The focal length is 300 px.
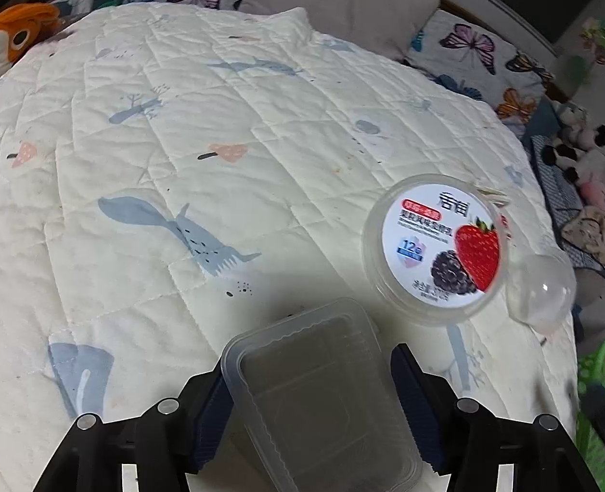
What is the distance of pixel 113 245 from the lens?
14.0 centimetres

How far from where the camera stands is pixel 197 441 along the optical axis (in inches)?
2.45

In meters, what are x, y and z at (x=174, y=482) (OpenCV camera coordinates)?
(-0.029, 0.049, 0.044)

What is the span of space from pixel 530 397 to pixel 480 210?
15.5 centimetres

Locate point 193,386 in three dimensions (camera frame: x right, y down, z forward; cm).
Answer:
(-3.6, 4.5, 8.4)

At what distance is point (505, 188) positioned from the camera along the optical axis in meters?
0.284

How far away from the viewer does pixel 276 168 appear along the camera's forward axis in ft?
0.633

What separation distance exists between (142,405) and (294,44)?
37.6cm

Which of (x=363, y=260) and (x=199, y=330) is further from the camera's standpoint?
(x=363, y=260)

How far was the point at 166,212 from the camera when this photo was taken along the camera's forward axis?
157 millimetres

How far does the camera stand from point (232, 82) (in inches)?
9.19

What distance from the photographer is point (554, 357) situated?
0.184 m

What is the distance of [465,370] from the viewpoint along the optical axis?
0.157 m

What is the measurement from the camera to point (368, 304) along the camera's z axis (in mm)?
162

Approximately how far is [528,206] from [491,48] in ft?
2.767

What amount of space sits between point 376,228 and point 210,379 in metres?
0.116

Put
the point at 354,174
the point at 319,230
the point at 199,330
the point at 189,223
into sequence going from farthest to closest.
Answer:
the point at 354,174
the point at 319,230
the point at 189,223
the point at 199,330

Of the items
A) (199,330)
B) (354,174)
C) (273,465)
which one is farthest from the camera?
(354,174)

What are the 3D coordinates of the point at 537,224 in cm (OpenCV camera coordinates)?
(28.3, -3.4, 27.5)

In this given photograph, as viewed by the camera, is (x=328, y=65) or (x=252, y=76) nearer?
(x=252, y=76)

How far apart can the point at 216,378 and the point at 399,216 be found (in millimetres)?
126

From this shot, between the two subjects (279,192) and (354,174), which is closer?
(279,192)

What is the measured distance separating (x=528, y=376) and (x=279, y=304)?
0.203m
